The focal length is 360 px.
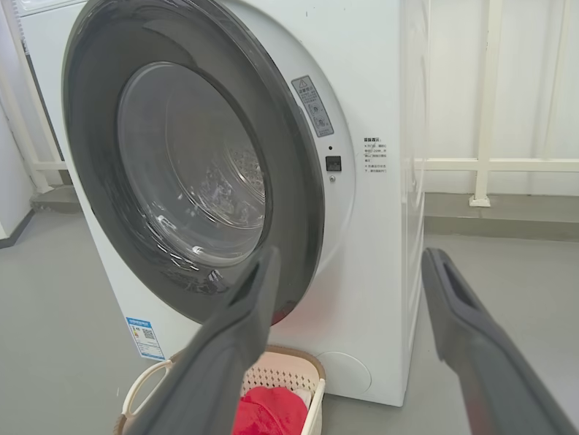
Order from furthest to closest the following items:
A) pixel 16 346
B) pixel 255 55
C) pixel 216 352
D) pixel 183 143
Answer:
pixel 16 346 → pixel 183 143 → pixel 255 55 → pixel 216 352

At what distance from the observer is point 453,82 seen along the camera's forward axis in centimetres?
129.2

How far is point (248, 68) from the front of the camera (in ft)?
1.274

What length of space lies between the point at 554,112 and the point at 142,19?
1306mm

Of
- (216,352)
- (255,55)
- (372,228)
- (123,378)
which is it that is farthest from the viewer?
(123,378)

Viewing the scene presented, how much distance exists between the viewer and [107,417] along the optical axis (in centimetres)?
76.4

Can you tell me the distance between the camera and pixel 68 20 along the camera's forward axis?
0.595 metres

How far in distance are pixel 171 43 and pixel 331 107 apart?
0.696 feet

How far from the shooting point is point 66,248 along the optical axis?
1.687 metres

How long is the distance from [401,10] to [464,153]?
1113 millimetres

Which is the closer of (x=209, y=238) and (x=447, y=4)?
(x=209, y=238)

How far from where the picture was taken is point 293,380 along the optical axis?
0.652 m

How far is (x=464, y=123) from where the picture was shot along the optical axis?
52.00 inches

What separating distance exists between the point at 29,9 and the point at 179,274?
1.583ft

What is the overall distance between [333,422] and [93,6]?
2.436 feet

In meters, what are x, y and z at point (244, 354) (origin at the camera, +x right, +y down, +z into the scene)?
(-0.010, 0.031, 0.082)

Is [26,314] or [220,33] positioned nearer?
[220,33]

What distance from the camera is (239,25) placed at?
1.230 ft

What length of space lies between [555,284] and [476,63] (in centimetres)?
81.5

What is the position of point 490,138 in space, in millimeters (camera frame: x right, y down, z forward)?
(732, -292, 1237)

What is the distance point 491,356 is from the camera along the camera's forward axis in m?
0.068

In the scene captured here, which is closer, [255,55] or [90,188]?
[255,55]

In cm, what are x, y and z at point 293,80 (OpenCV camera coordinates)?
(0.7, -18.7, 49.9)
